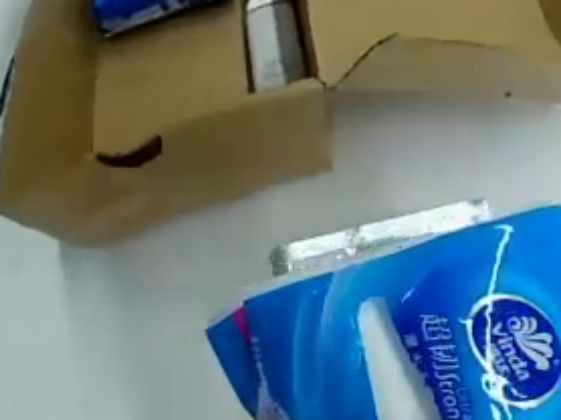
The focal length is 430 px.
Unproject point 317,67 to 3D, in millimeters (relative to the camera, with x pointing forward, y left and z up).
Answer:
(144, -10, 49)

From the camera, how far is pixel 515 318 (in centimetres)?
6.6

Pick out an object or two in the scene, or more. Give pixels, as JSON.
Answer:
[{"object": "brown cardboard shoe box", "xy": [188, 116]}]

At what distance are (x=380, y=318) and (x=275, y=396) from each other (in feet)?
0.093

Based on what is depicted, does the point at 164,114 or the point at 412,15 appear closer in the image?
the point at 412,15

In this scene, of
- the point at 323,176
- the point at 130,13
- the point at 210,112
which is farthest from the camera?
the point at 130,13

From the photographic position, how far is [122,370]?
0.724ft

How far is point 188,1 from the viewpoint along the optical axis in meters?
0.256

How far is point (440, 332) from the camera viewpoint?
70 millimetres

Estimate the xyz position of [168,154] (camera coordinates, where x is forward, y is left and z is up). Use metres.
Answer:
(0.162, 0.045, 0.022)

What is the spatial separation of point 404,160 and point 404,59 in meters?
0.107

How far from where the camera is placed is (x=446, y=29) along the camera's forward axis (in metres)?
0.169

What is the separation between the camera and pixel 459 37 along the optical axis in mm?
170

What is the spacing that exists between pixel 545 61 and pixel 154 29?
0.811ft

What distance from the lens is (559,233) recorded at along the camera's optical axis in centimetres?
7.0

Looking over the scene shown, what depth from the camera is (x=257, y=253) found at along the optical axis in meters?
0.222

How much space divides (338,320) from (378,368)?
0.012m

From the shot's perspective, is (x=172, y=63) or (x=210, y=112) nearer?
(x=210, y=112)
